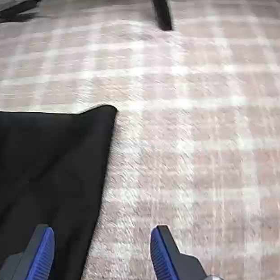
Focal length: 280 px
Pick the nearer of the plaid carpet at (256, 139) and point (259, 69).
the plaid carpet at (256, 139)

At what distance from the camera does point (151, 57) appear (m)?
0.275 m

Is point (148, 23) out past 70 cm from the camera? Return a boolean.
false

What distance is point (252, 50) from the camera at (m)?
0.262 m

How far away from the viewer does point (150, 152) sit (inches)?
8.6 in

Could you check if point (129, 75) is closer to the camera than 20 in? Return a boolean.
true

